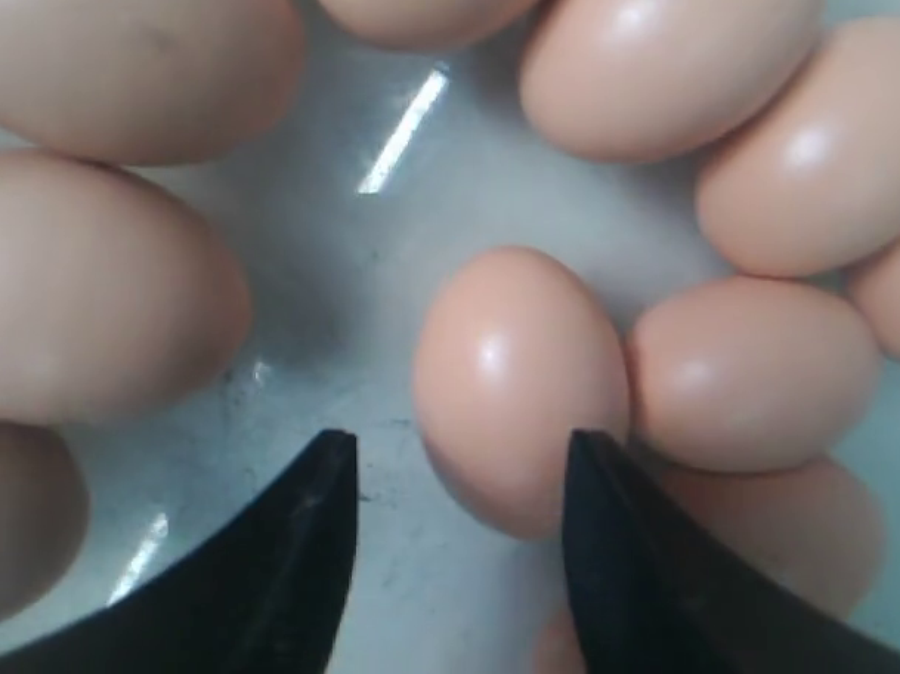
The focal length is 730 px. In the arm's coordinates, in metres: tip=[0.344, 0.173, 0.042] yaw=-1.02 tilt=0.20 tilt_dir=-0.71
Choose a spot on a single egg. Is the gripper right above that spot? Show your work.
Single egg: at (519, 385)
Going straight down, the gripper lands at: (459, 459)
Gap right in the image ≈ 0.011 m
Gap up in the image ≈ 0.013 m
Image right, in the arm's axes = (cos(yaw), sin(yaw)) = (cos(-1.02), sin(-1.02)) = (0.523, -0.852)
Image up, in the arm's axes = (-sin(yaw), cos(yaw)) = (0.852, 0.523)
Move = gap right * image right + gap up * image up = 0.011 * (0.523, -0.852) + 0.013 * (0.852, 0.523) = (0.017, -0.003) m
New position = tip + move = (0.344, 0.173) + (0.017, -0.003) = (0.361, 0.170) m
Length of the move = sqrt(0.017^2 + (-0.003)^2) = 0.017 m
Lined up (within 0.02 m)? 0.017 < 0.02, so yes
